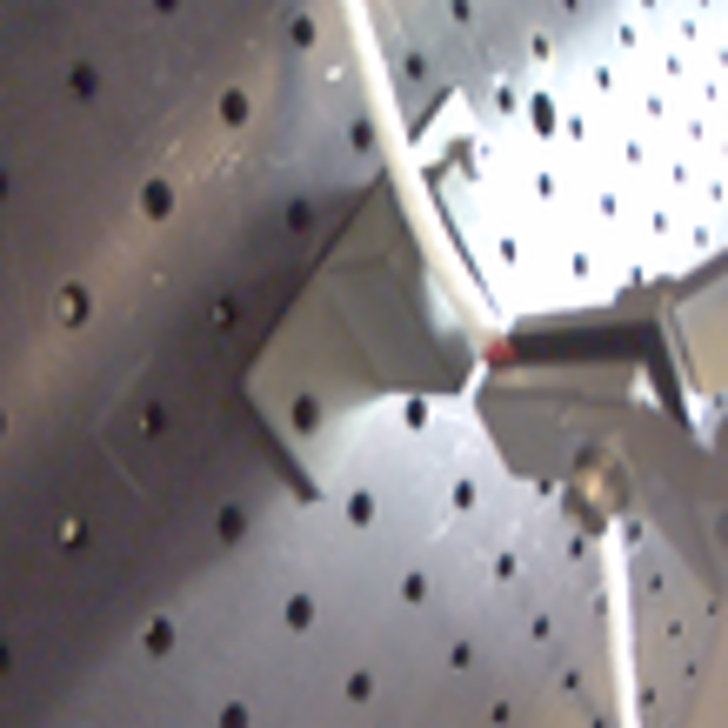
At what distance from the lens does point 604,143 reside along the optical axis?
231mm

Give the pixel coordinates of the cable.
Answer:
[430, 210]

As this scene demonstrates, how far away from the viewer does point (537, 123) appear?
8.71 inches

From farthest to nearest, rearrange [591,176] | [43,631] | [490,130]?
[591,176] → [490,130] → [43,631]

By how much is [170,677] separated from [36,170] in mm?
84

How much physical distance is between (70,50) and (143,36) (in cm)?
1.6

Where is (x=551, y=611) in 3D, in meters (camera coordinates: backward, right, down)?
(-0.213, 0.060, 0.059)

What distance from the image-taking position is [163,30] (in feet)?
0.463

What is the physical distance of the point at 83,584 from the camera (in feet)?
0.431

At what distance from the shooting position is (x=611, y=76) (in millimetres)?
234

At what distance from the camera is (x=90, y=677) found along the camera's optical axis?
0.431 ft

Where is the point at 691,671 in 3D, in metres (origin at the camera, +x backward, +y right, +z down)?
(-0.275, 0.144, 0.101)

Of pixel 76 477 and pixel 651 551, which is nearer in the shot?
pixel 76 477

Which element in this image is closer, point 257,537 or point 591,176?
point 257,537

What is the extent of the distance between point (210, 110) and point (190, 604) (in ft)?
0.265

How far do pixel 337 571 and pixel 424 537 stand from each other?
0.027 meters

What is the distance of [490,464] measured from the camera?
0.197 m

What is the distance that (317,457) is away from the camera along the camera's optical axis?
159 millimetres
